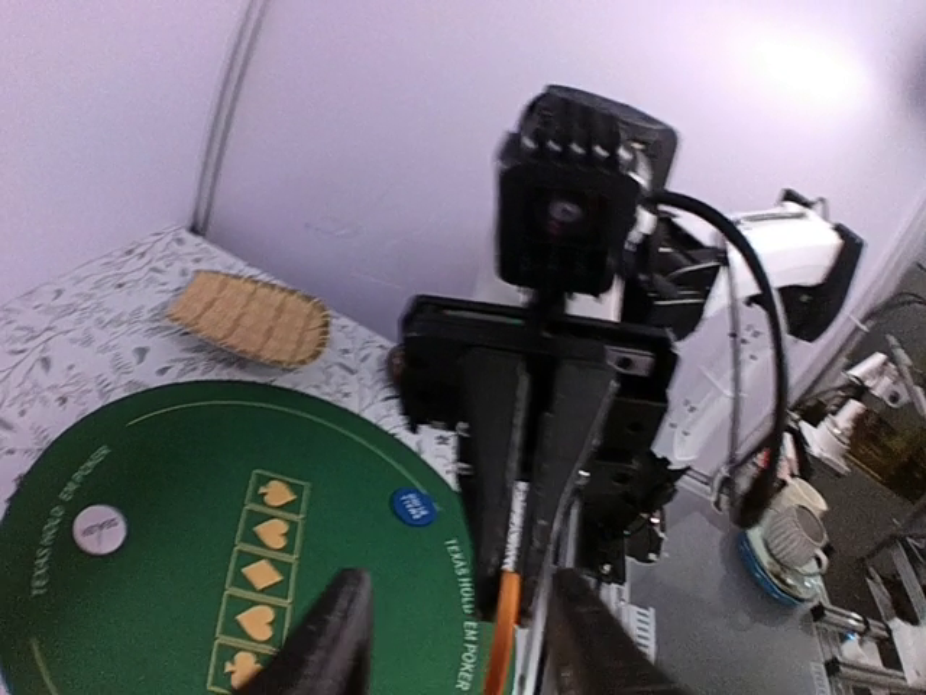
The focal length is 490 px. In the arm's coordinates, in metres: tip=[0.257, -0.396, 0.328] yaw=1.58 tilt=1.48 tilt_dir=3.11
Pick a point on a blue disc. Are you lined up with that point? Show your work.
Blue disc: at (413, 506)
Spot straight below the gripper: below the image
Gap right in the image ~ 0.081 m
Gap up in the image ~ 0.283 m
Image right, in the arm's axes = (cos(yaw), sin(yaw)) = (cos(1.58), sin(1.58)) = (-0.009, 1.000)
Image up, in the arm's axes = (-sin(yaw), cos(yaw)) = (-1.000, -0.009)
Move = gap right * image right + gap up * image up = 0.081 * (-0.009, 1.000) + 0.283 * (-1.000, -0.009) = (-0.284, 0.078) m
Goal = tip + move = (0.257, -0.396) + (-0.284, 0.078) = (-0.027, -0.318) m
Distance to move = sqrt((-0.284)**2 + 0.078**2) = 0.295 m
Lined up (within 0.02 m)? 0.295 >= 0.02, so no
